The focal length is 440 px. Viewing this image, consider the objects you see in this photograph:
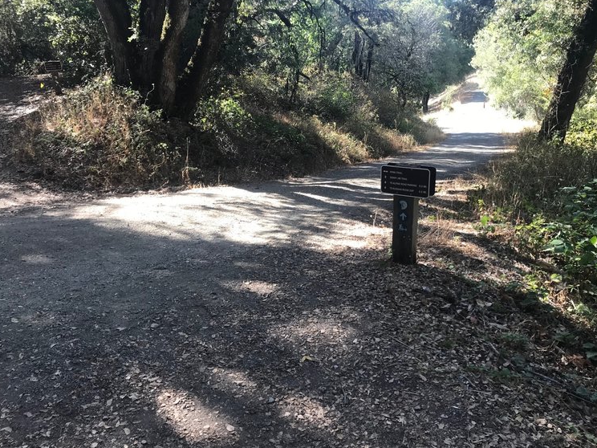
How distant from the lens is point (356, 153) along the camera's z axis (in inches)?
600

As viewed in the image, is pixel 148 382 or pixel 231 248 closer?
pixel 148 382

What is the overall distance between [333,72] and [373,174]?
11981 millimetres

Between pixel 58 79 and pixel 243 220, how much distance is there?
937 cm

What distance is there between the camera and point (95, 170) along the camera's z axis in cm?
834

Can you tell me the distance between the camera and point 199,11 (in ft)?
35.3

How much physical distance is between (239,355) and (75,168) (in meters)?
6.71

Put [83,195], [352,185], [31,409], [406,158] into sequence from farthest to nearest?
[406,158]
[352,185]
[83,195]
[31,409]

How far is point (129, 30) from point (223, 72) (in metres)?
3.63

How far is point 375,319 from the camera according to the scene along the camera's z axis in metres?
3.69

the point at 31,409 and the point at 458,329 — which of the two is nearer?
the point at 31,409

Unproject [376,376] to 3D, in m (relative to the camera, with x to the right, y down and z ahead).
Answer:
(0.54, 1.06, 3.04)

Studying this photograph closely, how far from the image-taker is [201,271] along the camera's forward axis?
14.7 ft

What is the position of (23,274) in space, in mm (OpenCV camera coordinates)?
(-2627, 487, 4216)

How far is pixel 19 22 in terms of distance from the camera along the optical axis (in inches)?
593

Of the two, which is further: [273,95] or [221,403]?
[273,95]

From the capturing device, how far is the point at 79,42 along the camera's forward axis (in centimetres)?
1199

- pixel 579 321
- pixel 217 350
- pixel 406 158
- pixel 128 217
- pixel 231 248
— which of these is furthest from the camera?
pixel 406 158

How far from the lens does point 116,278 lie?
167 inches

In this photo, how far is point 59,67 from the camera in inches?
434

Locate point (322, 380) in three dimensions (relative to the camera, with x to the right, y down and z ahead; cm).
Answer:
(16, 106, 298)

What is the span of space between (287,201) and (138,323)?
4.83 m

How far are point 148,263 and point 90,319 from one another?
1.21 m
